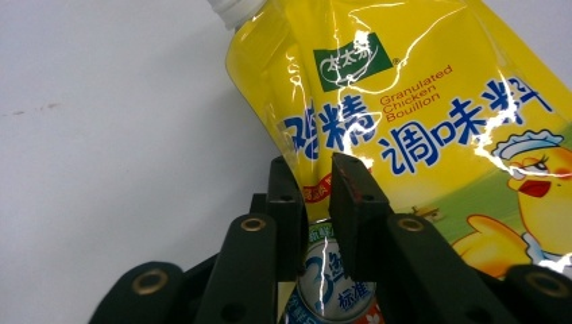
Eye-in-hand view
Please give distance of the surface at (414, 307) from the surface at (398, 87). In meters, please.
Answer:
About 0.093 meters
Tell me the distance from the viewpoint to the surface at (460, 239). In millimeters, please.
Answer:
About 90 millimeters
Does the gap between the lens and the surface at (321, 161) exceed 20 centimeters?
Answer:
No
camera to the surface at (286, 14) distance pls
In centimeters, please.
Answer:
About 10.8 centimeters
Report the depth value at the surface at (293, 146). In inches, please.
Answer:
About 3.7 inches
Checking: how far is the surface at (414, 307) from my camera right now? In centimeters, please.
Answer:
About 5.4 centimeters
